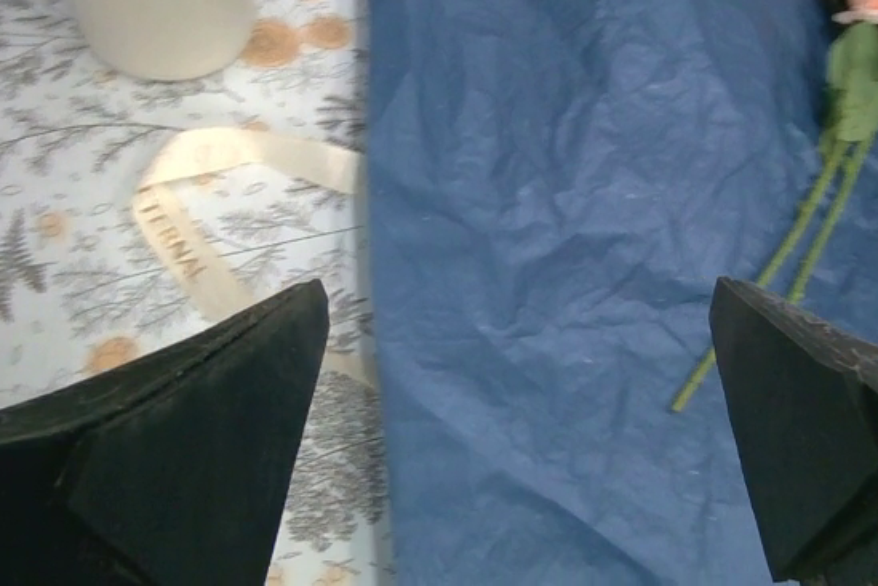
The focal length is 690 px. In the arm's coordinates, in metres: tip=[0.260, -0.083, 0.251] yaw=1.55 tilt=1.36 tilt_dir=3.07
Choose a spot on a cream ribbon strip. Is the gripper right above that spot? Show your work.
Cream ribbon strip: pixel (211, 149)
Spot straight below the gripper: (413, 445)
Error right in the image ~ -0.124 m
Error up in the image ~ 0.151 m
Image right, in the arm's axes = (cos(yaw), sin(yaw)) = (cos(1.55), sin(1.55)) = (0.021, 1.000)
Image up, in the arm's axes = (-sin(yaw), cos(yaw)) = (-1.000, 0.021)
Move = error right * image right + error up * image up = -0.124 * (0.021, 1.000) + 0.151 * (-1.000, 0.021) = (-0.154, -0.121) m
New position = tip + move = (0.260, -0.083) + (-0.154, -0.121) = (0.106, -0.204) m
Length of the move = sqrt((-0.154)**2 + (-0.121)**2) = 0.196 m
Lined up (within 0.02 m)? 0.196 >= 0.02, so no
